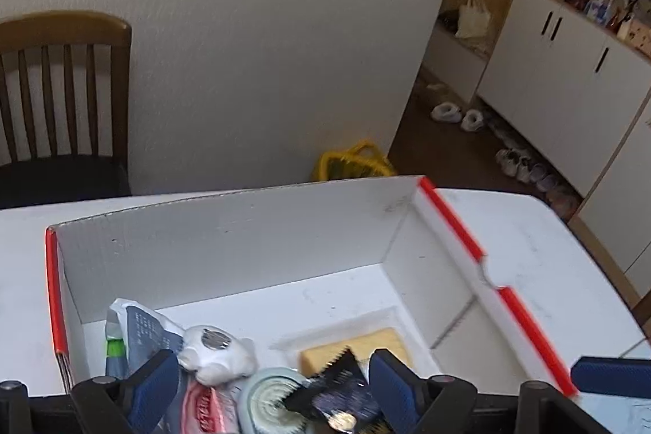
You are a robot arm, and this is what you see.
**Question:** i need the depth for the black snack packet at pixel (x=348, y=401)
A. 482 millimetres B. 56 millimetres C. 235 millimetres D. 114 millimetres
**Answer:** C

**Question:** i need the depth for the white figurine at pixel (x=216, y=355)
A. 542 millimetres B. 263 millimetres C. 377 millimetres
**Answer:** B

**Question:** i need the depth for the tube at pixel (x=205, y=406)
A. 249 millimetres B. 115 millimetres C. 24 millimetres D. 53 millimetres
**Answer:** A

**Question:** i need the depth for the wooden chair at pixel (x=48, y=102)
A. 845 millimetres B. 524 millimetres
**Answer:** A

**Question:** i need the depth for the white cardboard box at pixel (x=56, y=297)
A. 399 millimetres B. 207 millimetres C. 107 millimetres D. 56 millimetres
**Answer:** B

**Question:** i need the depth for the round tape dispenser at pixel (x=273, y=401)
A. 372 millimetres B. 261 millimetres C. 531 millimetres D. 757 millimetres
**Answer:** B

